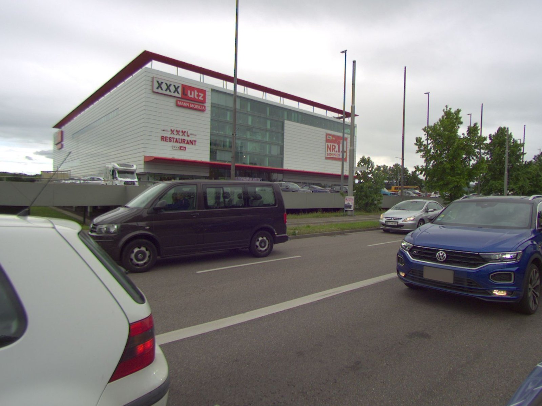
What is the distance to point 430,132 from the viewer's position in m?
34.7

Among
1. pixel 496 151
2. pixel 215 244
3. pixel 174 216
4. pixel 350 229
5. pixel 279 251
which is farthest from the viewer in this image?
pixel 496 151

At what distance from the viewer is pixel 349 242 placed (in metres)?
11.2

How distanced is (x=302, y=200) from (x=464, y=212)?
66.9 feet

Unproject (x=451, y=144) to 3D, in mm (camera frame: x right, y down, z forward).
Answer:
(18504, -5734, 34222)

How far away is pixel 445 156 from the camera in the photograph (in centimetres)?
3400

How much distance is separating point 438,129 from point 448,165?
12.1 ft

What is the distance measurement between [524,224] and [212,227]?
5987 mm

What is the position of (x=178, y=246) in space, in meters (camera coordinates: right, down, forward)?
(-2.04, 0.93, 7.46)

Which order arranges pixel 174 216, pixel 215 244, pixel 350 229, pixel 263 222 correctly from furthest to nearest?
pixel 350 229, pixel 263 222, pixel 215 244, pixel 174 216

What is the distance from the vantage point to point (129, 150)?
77289 mm

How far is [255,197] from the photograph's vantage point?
9.10 metres

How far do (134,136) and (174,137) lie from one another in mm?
8453

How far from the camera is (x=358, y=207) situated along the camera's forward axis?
2550cm

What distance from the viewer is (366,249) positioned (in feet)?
31.9

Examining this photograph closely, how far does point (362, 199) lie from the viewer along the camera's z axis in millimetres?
24831

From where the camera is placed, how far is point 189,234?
7.54m

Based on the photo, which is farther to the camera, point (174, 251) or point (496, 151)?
point (496, 151)

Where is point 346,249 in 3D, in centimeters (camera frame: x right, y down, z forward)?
(217, 130, 968)

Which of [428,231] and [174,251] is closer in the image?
[428,231]

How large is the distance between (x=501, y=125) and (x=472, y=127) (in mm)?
16462

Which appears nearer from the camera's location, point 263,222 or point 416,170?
point 263,222

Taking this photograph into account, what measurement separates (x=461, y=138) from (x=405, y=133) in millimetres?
10016
